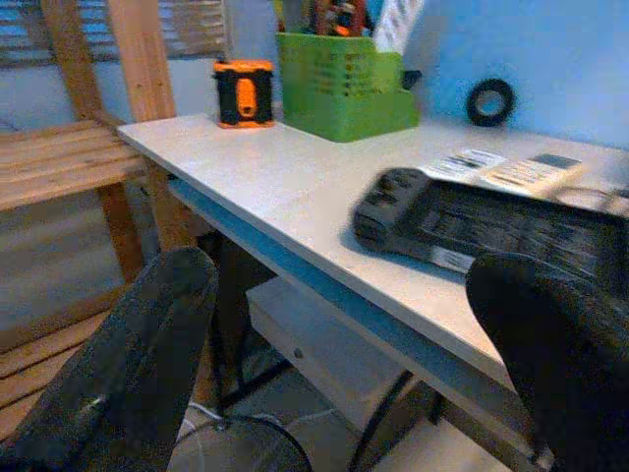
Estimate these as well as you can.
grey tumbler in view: No
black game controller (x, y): (472, 227)
